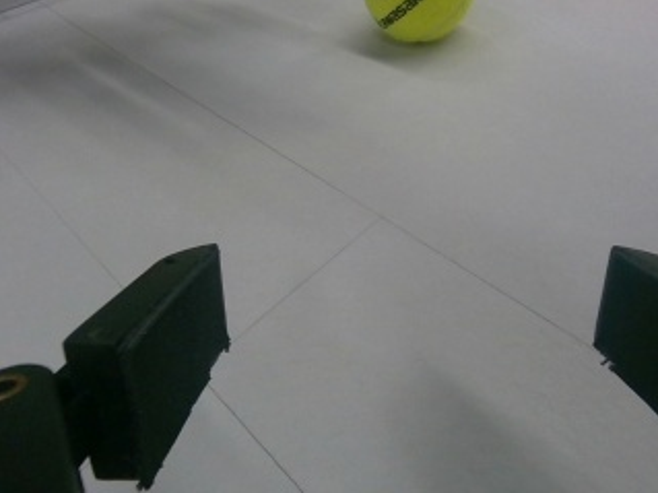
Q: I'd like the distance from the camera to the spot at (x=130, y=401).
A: About 0.067 m.
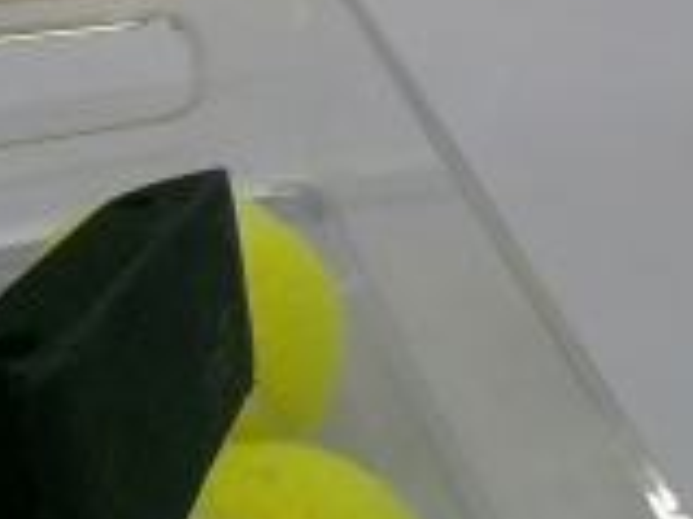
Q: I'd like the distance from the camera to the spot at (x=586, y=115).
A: About 0.340 m.
